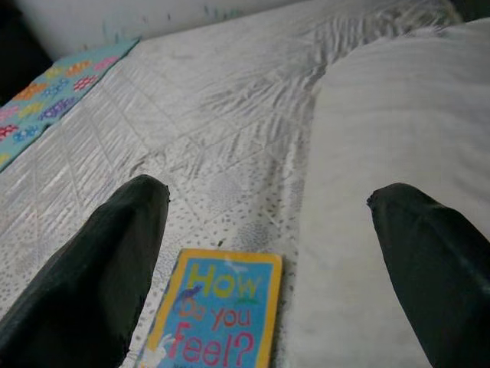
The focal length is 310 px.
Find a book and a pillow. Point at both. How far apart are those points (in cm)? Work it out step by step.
Book: pixel (215, 320), depth ≈ 41.6 cm
Pillow: pixel (402, 110), depth ≈ 36.3 cm
Difference in the image plane ≈ 34.6 cm
Depth difference = 41.6 - 36.3 = 5.3 cm
Total distance = √(difference in the image plane² + depth difference²) = √(34.6² + 5.3²) = 35.0 cm
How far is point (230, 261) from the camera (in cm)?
47.5
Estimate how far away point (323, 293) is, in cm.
29.3
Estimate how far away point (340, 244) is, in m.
0.305
